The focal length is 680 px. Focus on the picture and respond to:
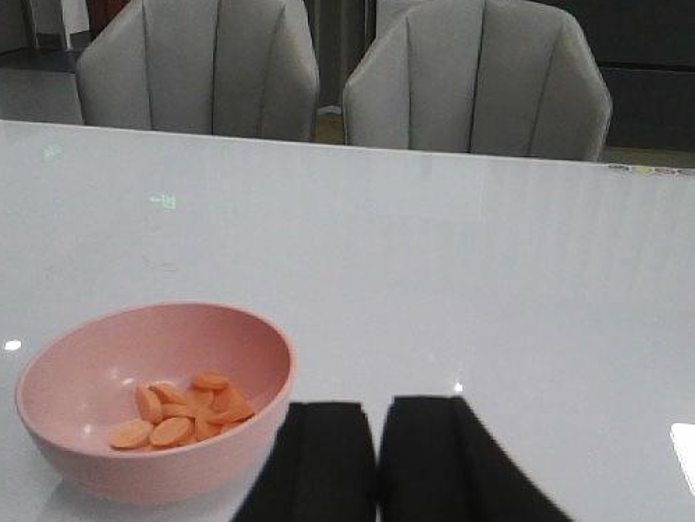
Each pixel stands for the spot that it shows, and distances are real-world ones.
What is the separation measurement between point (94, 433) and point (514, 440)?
0.23 m

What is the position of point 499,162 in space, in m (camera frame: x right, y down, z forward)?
(0.191, -0.124, 0.860)

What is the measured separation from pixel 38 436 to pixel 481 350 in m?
0.28

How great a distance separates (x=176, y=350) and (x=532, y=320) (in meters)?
0.26

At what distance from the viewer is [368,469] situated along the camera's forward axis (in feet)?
0.32

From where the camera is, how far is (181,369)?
1.345 feet

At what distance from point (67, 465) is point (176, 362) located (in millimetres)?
109

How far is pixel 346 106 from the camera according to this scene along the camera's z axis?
4.007 feet

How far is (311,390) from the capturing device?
1.411ft

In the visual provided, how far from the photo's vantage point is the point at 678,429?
15.92 inches

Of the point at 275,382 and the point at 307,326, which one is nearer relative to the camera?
the point at 275,382

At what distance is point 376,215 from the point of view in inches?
27.39

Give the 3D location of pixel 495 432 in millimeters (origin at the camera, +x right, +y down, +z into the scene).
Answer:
(86, 99, 397)

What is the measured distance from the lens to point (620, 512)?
1.130 ft

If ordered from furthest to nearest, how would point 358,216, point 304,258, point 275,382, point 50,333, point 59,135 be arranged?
point 59,135
point 358,216
point 304,258
point 50,333
point 275,382

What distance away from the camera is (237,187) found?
30.01 inches

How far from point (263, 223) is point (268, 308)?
168 mm

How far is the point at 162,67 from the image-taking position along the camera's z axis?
135.2 cm

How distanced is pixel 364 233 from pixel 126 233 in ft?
0.73

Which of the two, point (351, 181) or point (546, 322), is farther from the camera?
point (351, 181)

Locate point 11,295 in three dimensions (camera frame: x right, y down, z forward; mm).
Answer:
(-255, 27, 531)

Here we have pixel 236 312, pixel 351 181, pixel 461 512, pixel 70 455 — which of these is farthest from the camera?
pixel 351 181
